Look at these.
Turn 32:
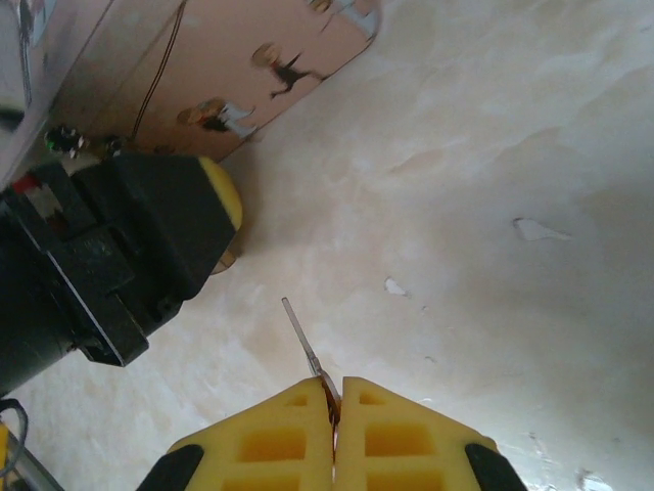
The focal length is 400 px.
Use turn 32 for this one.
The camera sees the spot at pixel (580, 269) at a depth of 0.11 metres.
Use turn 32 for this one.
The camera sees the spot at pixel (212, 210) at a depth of 0.17 metres.
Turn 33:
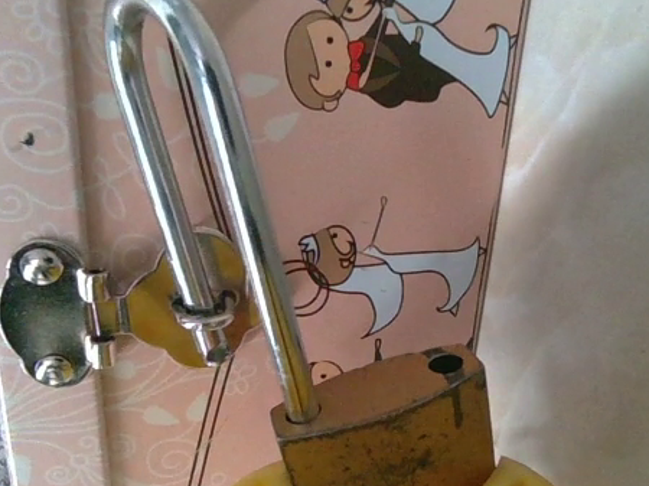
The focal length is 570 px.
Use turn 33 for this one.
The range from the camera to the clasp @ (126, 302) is 0.09 metres.
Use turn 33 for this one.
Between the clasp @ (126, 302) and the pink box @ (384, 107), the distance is 0.05 metres.
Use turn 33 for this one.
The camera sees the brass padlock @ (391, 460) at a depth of 0.08 metres.
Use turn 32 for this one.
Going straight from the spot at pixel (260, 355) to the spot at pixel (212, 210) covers 0.07 metres.
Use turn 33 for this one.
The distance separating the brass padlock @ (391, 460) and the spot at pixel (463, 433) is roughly 0.01 metres.
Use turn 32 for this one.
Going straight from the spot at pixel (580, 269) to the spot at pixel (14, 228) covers 0.17 metres.
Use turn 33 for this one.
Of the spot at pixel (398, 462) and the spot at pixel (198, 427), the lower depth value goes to the spot at pixel (398, 462).
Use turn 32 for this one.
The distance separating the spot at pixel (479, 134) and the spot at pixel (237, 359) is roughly 0.16 metres.
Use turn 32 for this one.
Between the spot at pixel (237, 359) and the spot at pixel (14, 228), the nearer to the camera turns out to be the spot at pixel (14, 228).
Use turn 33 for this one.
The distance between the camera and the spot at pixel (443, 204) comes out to 0.10 metres.
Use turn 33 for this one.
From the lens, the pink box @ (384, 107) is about 0.09 metres away.
